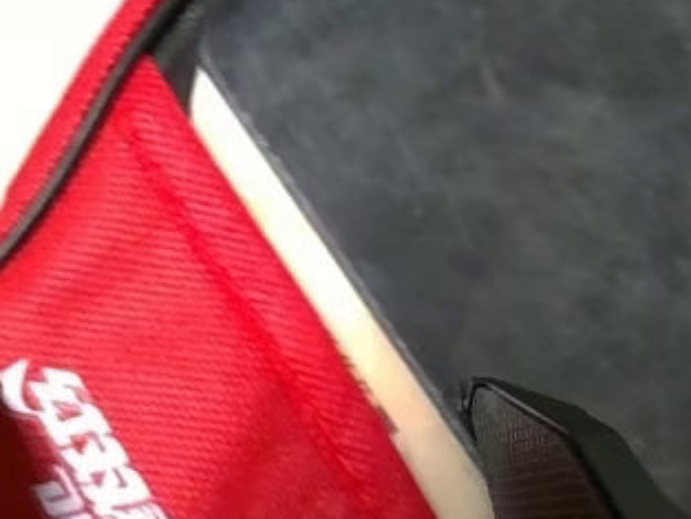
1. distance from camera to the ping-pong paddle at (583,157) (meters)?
It's about 0.137 m away.
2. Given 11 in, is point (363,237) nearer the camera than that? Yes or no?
yes
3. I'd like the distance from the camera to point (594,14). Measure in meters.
Around 0.140 m.
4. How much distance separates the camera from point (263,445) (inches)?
4.6 in, roughly.
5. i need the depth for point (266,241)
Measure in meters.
That's 0.123 m.
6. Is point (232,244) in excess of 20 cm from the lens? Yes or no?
no
